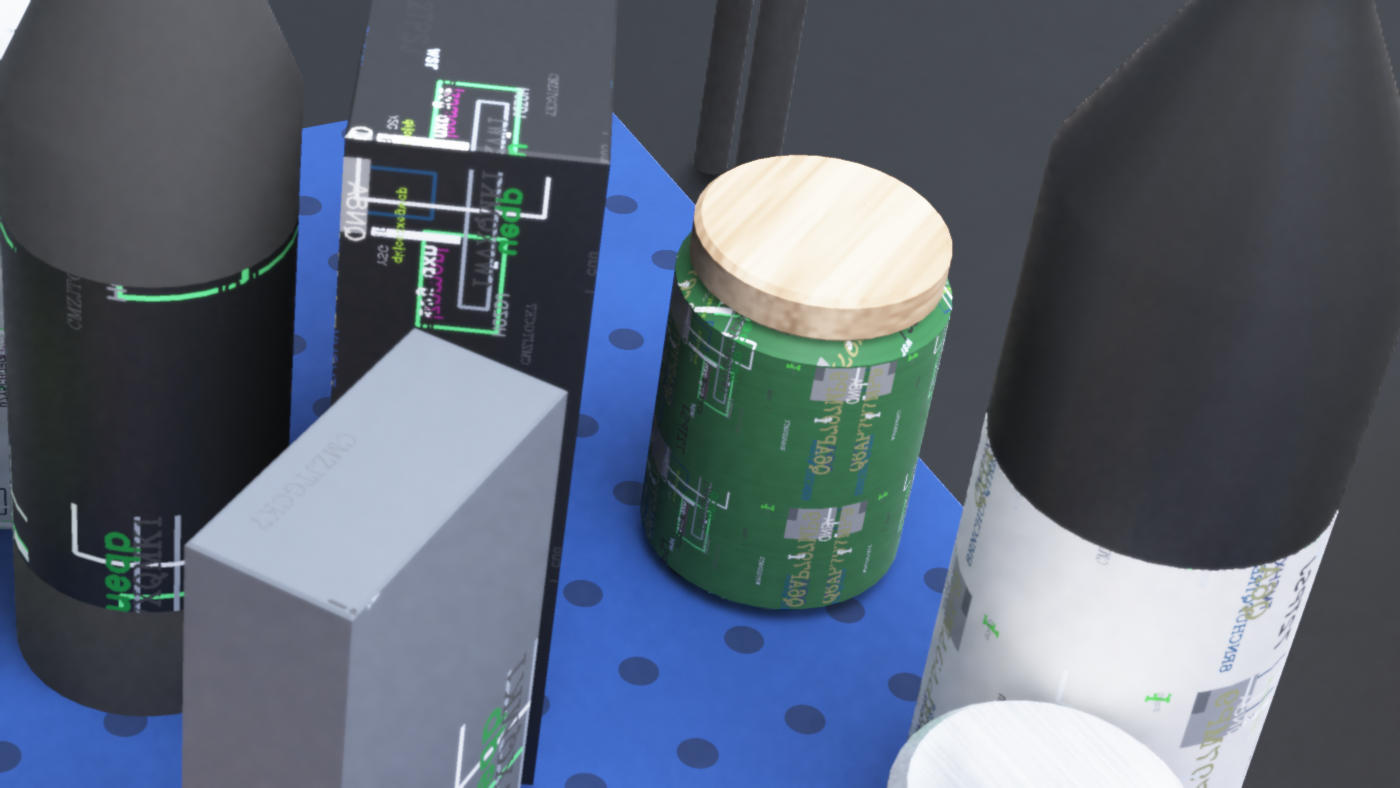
Q1. How much distance separates the camera from the jar seen at (795, 381)?
A. 149.8 cm
B. 21.3 cm
C. 78.2 cm
D. 40.8 cm
A1. C. 78.2 cm

Q2. Q: distance between point (343, 96) and the jar seen at (795, 381)?
A. 20.3 cm
B. 39.3 cm
C. 76.0 cm
D. 146.9 cm
A2. D. 146.9 cm

Q3. Point (588, 166) and point (811, 192): which of them is farther from the lens?
A. point (588, 166)
B. point (811, 192)
A3. B. point (811, 192)

Q4. What is the depth value of point (1091, 506)?
A. 63.9 cm
B. 129.5 cm
C. 90.9 cm
A4. A. 63.9 cm

Q5. Point (343, 96) is further than point (1317, 735) by how much?
A. 25.5 cm
B. 76.6 cm
C. 44.2 cm
A5. C. 44.2 cm

Q6. Work out how far point (591, 727) is from the camera's viewpoint.
A. 520.9 cm
B. 79.5 cm
C. 278.3 cm
D. 148.7 cm
A6. B. 79.5 cm

